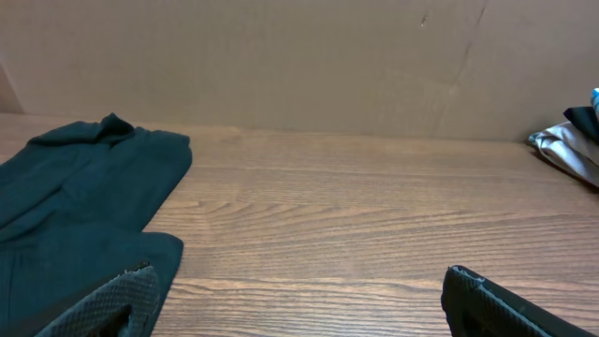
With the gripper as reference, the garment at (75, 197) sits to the left.
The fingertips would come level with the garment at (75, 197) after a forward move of 24 centimetres.
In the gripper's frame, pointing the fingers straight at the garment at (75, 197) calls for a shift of 27 centimetres to the left and 12 centimetres down.
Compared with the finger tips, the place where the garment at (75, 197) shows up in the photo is higher.
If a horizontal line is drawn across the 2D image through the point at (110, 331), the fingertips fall above it.
